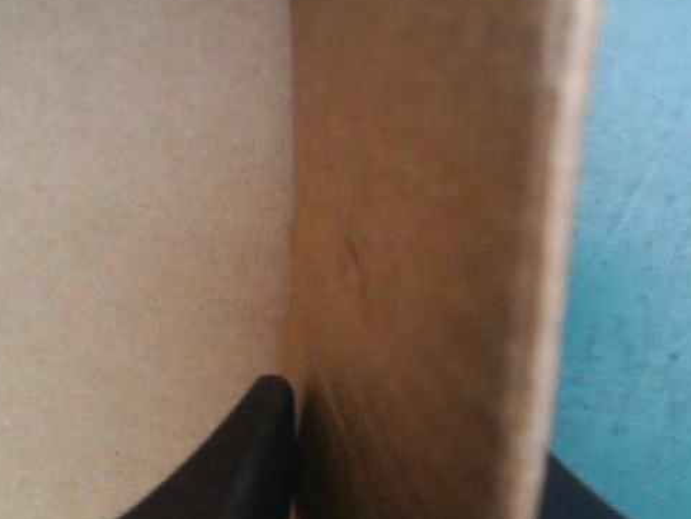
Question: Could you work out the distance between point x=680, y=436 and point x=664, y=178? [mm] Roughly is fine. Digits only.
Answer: 60

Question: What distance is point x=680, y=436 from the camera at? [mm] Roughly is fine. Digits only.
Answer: 161

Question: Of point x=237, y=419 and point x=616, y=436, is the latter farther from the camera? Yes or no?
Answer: Yes

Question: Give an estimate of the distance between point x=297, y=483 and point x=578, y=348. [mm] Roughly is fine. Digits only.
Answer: 70

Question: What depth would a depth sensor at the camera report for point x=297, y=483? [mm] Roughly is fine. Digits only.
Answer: 132

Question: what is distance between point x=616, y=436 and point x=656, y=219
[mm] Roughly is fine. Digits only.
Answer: 51

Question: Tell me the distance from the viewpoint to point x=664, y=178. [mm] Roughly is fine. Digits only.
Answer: 148

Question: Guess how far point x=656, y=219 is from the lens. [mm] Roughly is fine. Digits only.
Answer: 151

